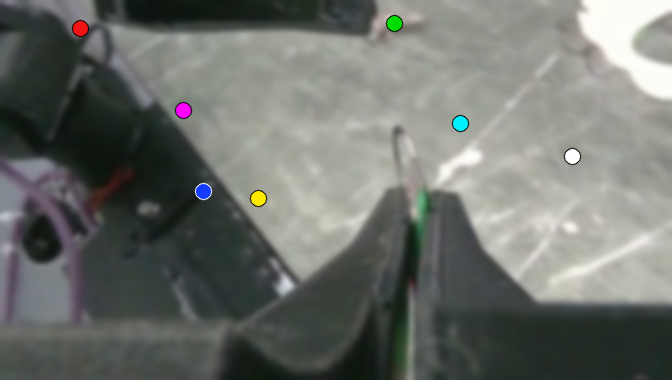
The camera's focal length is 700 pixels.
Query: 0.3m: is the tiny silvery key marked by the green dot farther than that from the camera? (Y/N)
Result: Y
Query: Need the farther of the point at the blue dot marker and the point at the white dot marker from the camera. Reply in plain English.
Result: Depth comparison of the point at the blue dot marker and the point at the white dot marker: the farther is the point at the blue dot marker.
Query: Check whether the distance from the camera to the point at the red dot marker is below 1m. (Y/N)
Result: Y
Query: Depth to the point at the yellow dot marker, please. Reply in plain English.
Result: In camera coordinates, the point at the yellow dot marker has a depth of 0.504m.
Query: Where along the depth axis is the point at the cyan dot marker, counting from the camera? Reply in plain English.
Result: The point at the cyan dot marker lies at roughly 0.443m from the camera.
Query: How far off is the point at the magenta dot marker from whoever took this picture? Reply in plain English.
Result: In camera coordinates, the point at the magenta dot marker has a depth of 0.582m.
